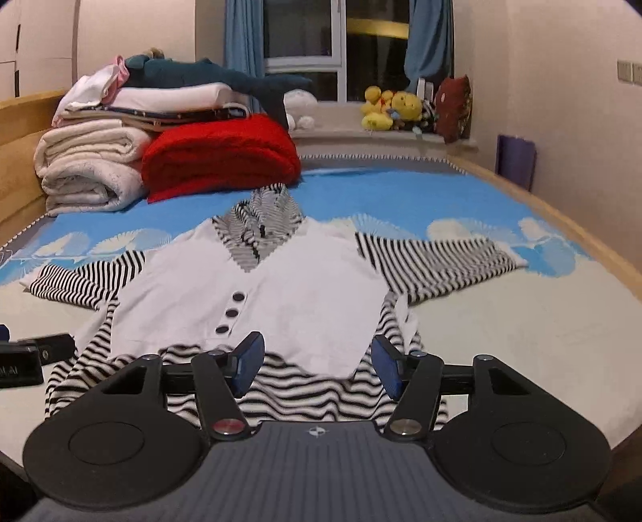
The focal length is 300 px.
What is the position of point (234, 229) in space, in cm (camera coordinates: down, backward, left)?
(-9.2, -67.9, 20.1)

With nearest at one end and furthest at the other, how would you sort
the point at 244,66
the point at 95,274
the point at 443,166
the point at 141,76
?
the point at 95,274 → the point at 141,76 → the point at 443,166 → the point at 244,66

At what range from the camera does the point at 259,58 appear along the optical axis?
1.653 meters

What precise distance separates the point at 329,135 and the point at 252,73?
86.6cm

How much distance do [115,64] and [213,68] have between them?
0.435 metres

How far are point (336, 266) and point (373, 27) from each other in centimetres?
218.4

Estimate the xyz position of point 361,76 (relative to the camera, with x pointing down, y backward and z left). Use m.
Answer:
(-1.449, -1.921, -0.309)

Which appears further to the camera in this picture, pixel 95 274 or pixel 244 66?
pixel 244 66

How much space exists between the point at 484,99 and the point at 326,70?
1.202m

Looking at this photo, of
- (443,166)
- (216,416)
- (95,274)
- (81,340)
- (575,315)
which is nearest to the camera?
(216,416)

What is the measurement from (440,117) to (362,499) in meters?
1.727

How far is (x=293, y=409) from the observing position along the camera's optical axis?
292mm

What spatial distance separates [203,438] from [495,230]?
0.820 meters

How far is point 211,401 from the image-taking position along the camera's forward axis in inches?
2.62

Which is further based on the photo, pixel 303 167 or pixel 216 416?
pixel 303 167

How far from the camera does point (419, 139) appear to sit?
1386 millimetres

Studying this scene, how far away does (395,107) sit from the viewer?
4.539 feet

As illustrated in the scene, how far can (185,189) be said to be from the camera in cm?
95.1

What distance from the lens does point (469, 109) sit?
4.170 feet

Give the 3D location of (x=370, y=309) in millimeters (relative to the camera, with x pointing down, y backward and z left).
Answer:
(59, -437, -74)

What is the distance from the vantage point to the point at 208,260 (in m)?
0.575

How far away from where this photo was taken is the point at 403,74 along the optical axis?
6.144 ft

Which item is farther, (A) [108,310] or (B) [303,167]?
(B) [303,167]
